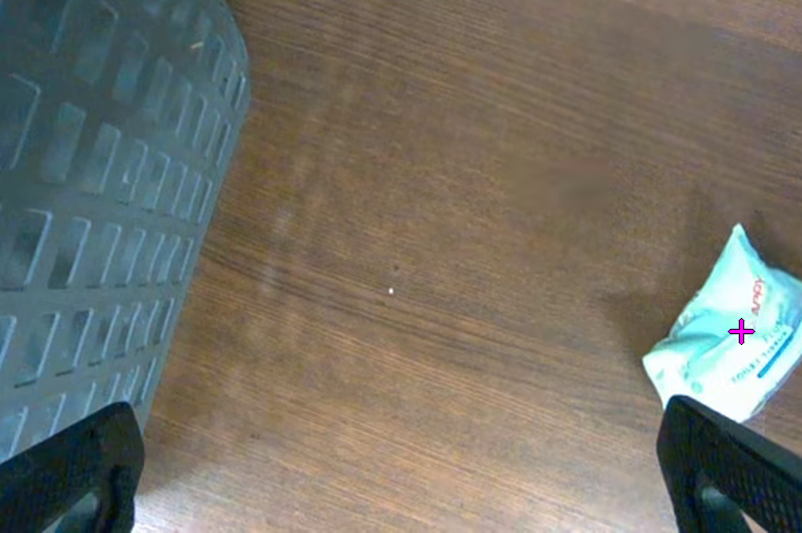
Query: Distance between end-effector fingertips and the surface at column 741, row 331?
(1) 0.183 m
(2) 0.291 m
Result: 2
